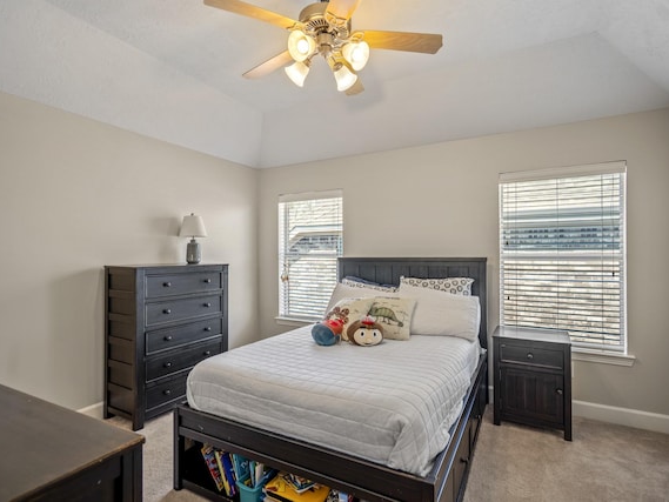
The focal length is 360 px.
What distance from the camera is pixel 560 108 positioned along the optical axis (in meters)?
2.86

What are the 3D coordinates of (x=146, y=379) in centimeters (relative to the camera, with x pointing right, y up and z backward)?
(-147, -101, -285)

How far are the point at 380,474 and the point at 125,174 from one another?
121 inches

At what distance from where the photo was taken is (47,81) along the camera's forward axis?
255cm

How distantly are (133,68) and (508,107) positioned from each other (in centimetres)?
302

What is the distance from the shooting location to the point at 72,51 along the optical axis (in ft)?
8.13

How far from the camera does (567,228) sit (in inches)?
116

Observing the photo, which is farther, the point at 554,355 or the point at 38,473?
the point at 554,355

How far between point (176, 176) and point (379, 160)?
6.80ft

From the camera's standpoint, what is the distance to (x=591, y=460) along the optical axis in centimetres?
228

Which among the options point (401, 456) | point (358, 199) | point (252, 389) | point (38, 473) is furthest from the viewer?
point (358, 199)

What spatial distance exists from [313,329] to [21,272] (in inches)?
81.9

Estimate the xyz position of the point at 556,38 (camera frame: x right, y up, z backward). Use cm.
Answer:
(156, 149, -245)

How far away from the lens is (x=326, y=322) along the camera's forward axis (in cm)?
263

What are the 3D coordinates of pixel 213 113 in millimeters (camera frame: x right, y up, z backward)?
(-1176, 1341, -3523)

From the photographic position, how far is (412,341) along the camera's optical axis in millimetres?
2569

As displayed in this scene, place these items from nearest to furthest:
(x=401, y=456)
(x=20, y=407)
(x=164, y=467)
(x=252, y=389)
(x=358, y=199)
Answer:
(x=20, y=407) < (x=401, y=456) < (x=252, y=389) < (x=164, y=467) < (x=358, y=199)

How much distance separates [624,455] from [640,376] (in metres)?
0.69

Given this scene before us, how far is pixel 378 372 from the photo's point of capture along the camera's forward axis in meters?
1.91

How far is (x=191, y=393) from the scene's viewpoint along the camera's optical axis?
6.88 ft

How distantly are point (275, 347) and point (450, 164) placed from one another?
235cm

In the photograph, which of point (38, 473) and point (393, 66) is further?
point (393, 66)

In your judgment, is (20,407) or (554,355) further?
(554,355)
